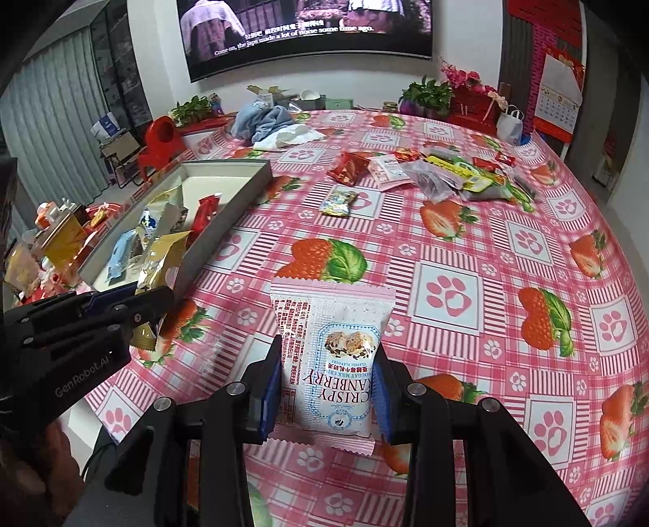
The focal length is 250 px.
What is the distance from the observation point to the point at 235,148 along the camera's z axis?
0.484 metres

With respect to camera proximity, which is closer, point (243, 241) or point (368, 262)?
point (368, 262)

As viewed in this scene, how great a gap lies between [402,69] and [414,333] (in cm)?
167.0

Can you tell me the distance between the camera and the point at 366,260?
0.823ft

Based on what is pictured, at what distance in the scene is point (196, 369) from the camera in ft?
0.623

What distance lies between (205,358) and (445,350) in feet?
0.683

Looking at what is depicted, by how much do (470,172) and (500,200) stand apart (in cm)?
7.1

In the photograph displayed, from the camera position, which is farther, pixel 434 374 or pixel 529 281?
pixel 529 281

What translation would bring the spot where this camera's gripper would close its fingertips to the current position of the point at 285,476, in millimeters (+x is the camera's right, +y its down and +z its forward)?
(-31, 105, 6)

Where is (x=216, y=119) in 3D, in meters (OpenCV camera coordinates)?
(-0.931, -1.331, 1.647)

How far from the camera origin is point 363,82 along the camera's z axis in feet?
4.152

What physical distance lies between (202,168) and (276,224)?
23.8 centimetres

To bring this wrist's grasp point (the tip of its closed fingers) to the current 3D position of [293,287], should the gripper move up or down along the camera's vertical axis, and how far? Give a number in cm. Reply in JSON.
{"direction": "up", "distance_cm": 3.2}

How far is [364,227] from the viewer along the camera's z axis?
0.284 meters

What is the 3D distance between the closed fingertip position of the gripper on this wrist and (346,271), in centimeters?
12.4

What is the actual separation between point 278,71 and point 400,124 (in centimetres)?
149.3

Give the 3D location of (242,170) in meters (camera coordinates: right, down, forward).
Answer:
(-0.140, -0.178, 0.372)

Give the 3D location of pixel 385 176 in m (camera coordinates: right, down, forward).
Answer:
(0.083, -0.144, 0.328)

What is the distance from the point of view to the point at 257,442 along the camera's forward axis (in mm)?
64

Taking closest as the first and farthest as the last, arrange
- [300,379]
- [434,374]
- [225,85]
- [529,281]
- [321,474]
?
[300,379] < [321,474] < [434,374] < [529,281] < [225,85]

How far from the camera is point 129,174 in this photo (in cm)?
182.2

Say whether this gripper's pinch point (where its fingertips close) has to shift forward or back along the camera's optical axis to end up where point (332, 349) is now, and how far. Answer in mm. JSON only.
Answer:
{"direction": "back", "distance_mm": 29}

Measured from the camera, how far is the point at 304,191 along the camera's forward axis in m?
0.339

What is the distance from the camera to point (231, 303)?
0.756 ft

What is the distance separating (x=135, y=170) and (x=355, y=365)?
2.921m

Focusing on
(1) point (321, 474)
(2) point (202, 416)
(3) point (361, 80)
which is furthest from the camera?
(3) point (361, 80)

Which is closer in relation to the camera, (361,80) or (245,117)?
(245,117)
